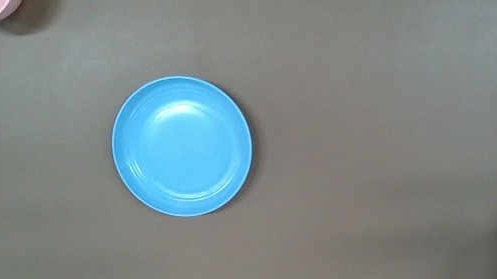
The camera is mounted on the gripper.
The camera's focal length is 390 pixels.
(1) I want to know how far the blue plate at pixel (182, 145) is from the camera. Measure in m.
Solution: Around 0.566 m.
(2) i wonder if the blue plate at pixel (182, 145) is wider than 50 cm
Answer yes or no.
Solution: no
